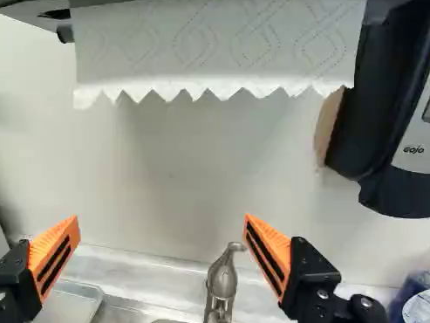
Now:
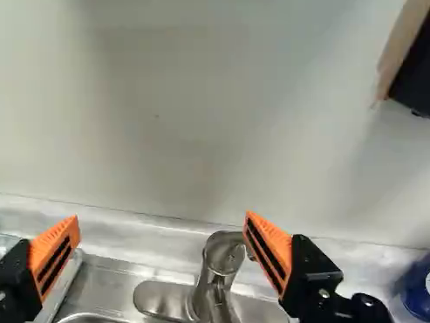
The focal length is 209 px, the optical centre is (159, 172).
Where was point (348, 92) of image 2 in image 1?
[297, 162]
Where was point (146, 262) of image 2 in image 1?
[158, 302]
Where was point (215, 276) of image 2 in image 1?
[217, 301]
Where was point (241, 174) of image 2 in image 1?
[234, 220]
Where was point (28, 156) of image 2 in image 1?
[70, 206]
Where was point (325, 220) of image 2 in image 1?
hidden
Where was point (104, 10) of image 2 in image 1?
[139, 116]
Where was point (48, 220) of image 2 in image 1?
[78, 261]
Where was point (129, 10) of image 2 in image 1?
[154, 117]
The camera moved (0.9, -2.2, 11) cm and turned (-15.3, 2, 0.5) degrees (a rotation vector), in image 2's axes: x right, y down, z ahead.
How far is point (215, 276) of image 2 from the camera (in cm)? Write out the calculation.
In image 1: (217, 301)
Lens distortion: small
Without the rotation = (217, 301) rotated by (15.3, -2, -0.5) degrees = (204, 232)
Disparity in y = 232 - 276 = -44 px
Pixels from centre = 232 - 172 = 60 px
Depth = (focal length * move down - pixels from centre * move ahead) / disparity = (209 * (-2.2) - 60 * 11) / (-44) = (-459.8 - 660) / (-44) = -1119.8 / (-44) = 25.4 cm
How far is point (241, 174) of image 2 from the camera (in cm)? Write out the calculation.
In image 1: (234, 220)
Lens distortion: small
Without the rotation = (234, 220) rotated by (15.3, -2, -0.5) degrees = (224, 163)
Disparity in x = 224 - 241 = -17 px
Pixels from centre = 224 - 159 = 65 px
Depth = (focal length * move right - pixels from centre * move ahead) / disparity = (209 * 0.9 - 65 * 11) / (-17) = (188.1 - 715) / (-17) = -526.9 / (-17) = 31.0 cm
